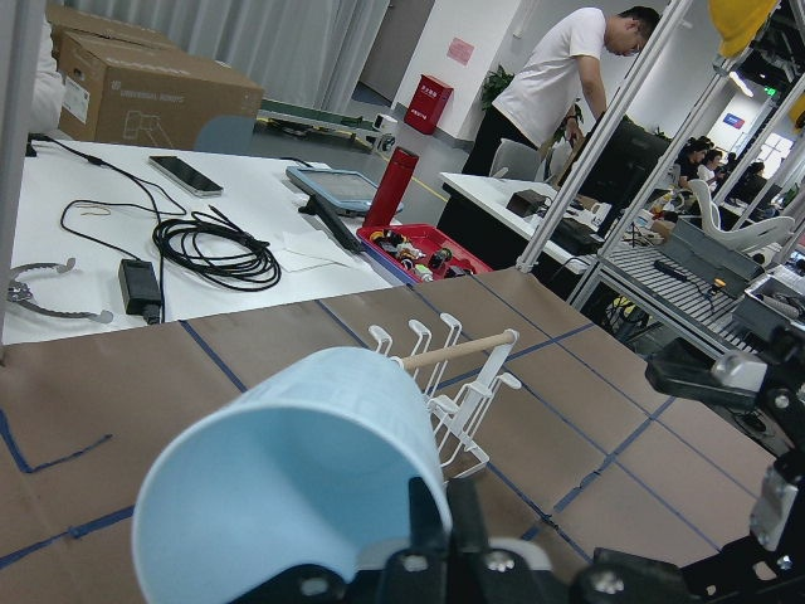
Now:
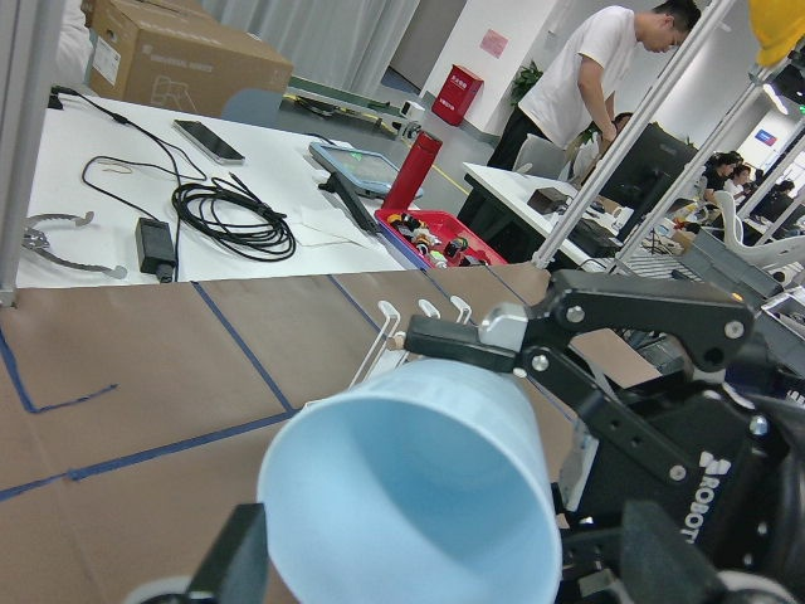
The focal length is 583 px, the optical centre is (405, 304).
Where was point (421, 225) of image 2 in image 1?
[404, 240]
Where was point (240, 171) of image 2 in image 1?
[219, 202]
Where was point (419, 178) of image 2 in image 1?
[399, 193]
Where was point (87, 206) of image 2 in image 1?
[68, 253]
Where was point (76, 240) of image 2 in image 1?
[59, 289]
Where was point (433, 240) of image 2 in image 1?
[417, 254]
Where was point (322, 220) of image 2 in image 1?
[305, 244]
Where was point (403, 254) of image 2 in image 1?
[388, 271]
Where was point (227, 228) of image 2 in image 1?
[210, 261]
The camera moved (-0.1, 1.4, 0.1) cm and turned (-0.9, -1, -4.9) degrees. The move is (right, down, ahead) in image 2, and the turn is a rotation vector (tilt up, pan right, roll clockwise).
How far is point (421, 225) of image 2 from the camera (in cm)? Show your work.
Match in image 1: (404, 240)
Lens distortion: small
Corrected for the turn = (404, 240) rotated by (0.9, 1, 4.9) degrees = (420, 231)
Parallax in y = 231 − 225 = 6 px, too small to triangulate
Depth ≈ 140.9 cm
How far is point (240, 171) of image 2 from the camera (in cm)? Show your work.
Match in image 1: (219, 202)
Lens distortion: small
Corrected for the turn = (219, 202) rotated by (0.9, 1, 4.9) degrees = (239, 178)
Parallax in y = 178 − 171 = 7 px, too small to triangulate
Depth ≈ 126.4 cm
